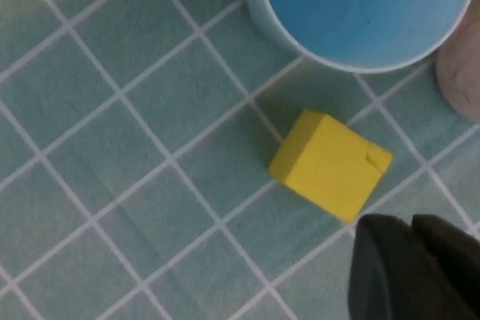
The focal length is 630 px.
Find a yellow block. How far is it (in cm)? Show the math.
Pixel: (332, 165)
Endpoints: (287, 138), (371, 190)
Span in pixels = sqrt((371 - 287)^2 + (190 - 138)^2) = 99 px
True span: about 4.4 cm
Depth = focal length * true span / span in pixels = 630 * 4.4 / 99 = 28.0 cm
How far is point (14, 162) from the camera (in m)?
0.304
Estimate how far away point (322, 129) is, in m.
0.272
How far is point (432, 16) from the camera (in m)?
0.245
